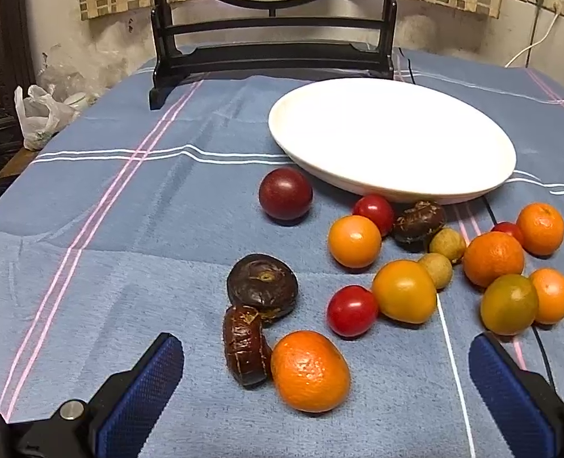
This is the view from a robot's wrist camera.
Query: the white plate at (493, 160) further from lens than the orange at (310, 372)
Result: yes
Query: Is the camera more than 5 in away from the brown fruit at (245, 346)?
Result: yes
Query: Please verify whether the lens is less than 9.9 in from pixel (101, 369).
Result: yes
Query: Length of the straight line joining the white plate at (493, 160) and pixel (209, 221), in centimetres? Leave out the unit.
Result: 28.7
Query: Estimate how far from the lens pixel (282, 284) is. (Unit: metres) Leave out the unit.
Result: 0.210
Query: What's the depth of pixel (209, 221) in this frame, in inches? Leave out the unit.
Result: 11.1
